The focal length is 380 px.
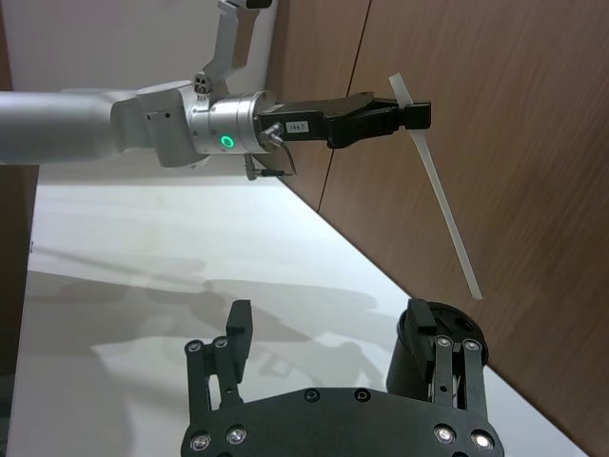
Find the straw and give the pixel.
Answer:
[442,200]

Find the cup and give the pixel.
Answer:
[473, 337]

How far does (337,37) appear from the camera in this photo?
2.367 ft

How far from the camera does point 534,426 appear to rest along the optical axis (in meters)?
0.42

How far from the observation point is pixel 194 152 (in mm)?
386

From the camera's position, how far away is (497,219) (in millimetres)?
469

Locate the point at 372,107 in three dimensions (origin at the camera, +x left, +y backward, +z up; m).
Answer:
(-0.055, -0.307, 0.100)

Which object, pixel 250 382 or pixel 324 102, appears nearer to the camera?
pixel 324 102

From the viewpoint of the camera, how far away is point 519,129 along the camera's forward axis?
0.44 m

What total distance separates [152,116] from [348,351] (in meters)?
0.35

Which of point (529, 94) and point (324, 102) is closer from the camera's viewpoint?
point (324, 102)

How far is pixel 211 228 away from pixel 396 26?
452 millimetres

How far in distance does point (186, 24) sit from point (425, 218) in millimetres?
684

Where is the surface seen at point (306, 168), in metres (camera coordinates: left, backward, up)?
(-0.002, -0.848, 0.135)

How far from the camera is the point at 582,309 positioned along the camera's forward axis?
394 millimetres

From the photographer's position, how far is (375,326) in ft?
1.69

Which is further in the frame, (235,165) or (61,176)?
(235,165)

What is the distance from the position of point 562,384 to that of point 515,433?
7.9cm

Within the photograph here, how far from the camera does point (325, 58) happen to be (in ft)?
2.48
